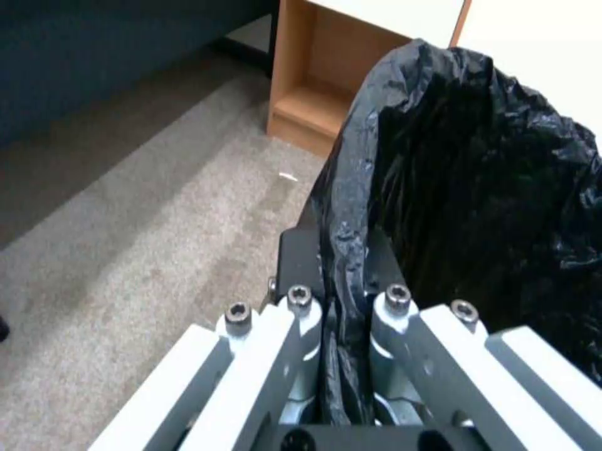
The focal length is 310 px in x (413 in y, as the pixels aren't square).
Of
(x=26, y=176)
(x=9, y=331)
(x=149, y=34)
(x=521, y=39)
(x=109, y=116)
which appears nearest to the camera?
(x=9, y=331)

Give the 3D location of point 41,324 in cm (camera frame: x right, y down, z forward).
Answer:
(-35.4, 10.2, 41.1)

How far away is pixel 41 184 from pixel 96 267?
21.3 cm

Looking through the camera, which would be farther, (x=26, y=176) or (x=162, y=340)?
(x=26, y=176)

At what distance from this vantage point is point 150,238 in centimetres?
54.0

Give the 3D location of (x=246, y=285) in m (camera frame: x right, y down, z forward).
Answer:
(-0.093, 0.077, 0.517)

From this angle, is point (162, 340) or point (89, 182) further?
point (89, 182)

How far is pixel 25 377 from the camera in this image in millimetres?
369

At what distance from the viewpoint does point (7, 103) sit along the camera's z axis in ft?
1.032

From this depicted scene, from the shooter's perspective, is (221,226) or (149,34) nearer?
(149,34)

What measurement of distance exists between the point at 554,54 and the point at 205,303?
109.5cm

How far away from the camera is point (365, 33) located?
37.19 inches

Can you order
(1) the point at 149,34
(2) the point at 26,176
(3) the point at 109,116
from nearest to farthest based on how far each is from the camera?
(1) the point at 149,34, (2) the point at 26,176, (3) the point at 109,116

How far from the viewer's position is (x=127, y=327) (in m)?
0.432

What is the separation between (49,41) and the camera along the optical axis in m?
0.336

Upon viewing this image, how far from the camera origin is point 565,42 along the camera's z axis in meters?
0.877

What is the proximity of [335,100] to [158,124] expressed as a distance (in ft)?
1.653

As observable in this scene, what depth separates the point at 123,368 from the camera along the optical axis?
397 mm

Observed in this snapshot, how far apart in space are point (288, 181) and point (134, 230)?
33.9 centimetres

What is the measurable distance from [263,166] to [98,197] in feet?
1.139

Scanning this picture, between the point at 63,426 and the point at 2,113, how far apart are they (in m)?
0.264

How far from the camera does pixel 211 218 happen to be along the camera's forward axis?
602 mm

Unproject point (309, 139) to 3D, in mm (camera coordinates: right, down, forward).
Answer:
(23, -172, 828)
